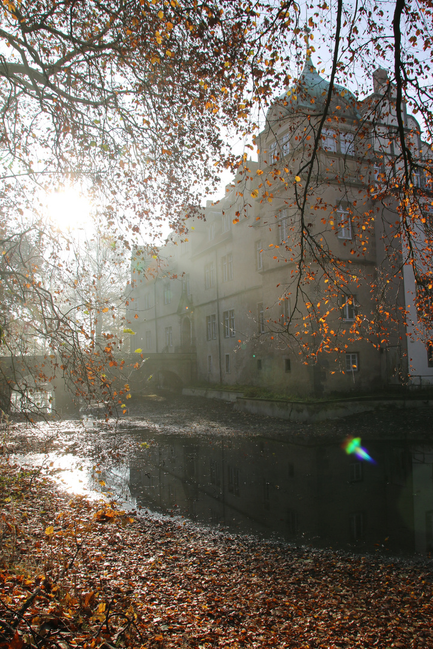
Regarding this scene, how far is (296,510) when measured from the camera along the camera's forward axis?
24.0 ft

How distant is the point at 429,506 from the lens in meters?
7.27

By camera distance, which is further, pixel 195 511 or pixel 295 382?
pixel 295 382

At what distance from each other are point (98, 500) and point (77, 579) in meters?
3.35

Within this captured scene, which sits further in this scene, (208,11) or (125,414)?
(125,414)

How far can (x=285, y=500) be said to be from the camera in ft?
25.6

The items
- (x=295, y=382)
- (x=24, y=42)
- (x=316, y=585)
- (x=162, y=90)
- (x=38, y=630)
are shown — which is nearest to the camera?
(x=38, y=630)

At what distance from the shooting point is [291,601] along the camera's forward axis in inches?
162

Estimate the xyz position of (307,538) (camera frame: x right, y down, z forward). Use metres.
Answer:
(1.33, 3.15, 6.03)

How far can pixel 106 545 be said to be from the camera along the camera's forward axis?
5.35 m

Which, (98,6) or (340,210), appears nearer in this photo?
(98,6)

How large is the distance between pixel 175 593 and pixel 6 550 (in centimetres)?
199

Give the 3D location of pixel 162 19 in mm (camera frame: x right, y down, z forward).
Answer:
(-742, -4206, 5652)

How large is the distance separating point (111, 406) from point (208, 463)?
16.4 ft

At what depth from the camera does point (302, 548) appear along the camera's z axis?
5645mm

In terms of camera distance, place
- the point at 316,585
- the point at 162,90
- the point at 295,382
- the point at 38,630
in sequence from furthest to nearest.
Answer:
the point at 295,382
the point at 162,90
the point at 316,585
the point at 38,630

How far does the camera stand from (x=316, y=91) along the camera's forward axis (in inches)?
746

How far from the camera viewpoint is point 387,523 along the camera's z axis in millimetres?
6543

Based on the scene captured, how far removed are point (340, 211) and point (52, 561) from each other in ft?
62.1

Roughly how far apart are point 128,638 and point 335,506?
5204 millimetres

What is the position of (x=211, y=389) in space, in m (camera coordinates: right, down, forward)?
(-0.29, 4.22, 26.55)

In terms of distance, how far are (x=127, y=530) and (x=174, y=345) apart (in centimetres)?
3150

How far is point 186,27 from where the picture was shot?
5934 millimetres
